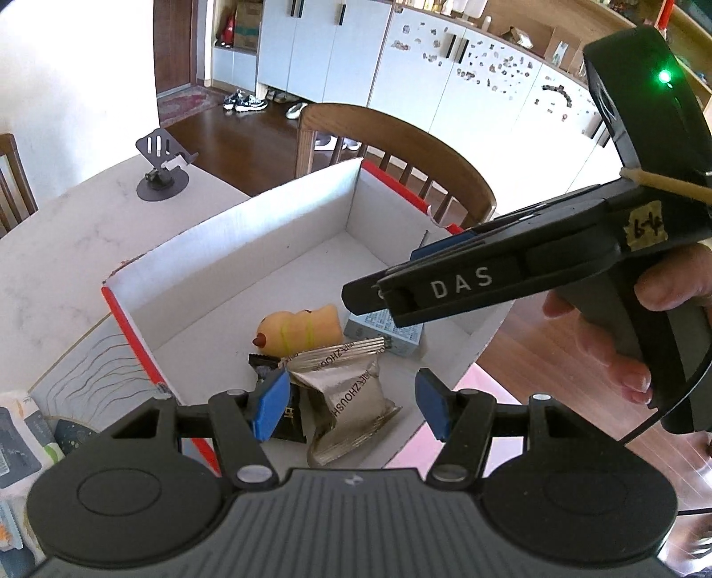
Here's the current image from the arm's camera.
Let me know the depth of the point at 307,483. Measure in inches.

2.2 inches

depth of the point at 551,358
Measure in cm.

135.2 centimetres

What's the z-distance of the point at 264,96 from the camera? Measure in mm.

2194 millimetres

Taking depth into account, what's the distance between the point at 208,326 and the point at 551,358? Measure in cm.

152.2 centimetres

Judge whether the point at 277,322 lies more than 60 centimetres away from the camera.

No

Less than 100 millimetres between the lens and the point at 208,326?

No

